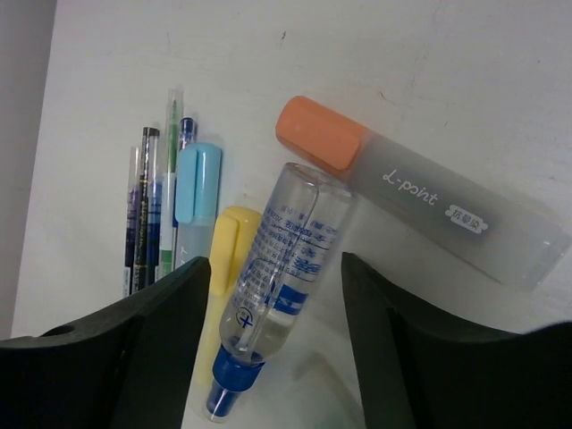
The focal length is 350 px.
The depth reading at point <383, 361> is 84 mm.
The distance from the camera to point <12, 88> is 379 mm.
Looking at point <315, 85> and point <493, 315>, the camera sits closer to point <493, 315>.
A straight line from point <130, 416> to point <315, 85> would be 142 mm long.
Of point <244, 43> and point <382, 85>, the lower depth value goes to point <382, 85>.
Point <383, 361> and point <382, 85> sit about 107 mm from each other.
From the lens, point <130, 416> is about 75 mm away.
